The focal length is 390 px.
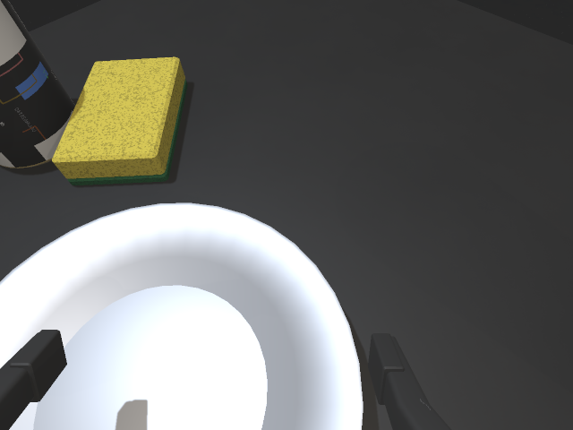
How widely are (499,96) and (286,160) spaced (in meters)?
0.165

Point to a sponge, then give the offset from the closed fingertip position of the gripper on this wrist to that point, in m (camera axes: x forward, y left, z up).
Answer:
(124,123), offset (0.111, 0.080, 0.107)

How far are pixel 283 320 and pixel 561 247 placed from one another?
15.7cm

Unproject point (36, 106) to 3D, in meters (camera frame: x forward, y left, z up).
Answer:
(0.239, 0.155, 0.067)

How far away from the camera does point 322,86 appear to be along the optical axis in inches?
11.77

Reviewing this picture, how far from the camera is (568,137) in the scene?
256 mm

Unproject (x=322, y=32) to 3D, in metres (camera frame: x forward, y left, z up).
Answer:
(0.340, -0.032, 0.160)

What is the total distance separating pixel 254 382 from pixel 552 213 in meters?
0.191

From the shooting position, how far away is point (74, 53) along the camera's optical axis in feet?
1.126

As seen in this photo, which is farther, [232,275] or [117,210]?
[117,210]

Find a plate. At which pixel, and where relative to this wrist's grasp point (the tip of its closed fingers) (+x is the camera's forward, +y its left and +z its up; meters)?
(183, 327), offset (0.055, 0.027, -0.008)

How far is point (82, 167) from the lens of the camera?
0.240 m

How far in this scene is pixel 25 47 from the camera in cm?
22.5

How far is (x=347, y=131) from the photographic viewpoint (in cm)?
27.0

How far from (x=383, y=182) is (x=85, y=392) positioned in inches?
7.72

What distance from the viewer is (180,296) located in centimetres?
20.3

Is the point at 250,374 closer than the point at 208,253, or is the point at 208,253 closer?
the point at 250,374

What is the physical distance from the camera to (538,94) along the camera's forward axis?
28.1 centimetres

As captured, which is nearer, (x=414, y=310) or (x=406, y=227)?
(x=414, y=310)
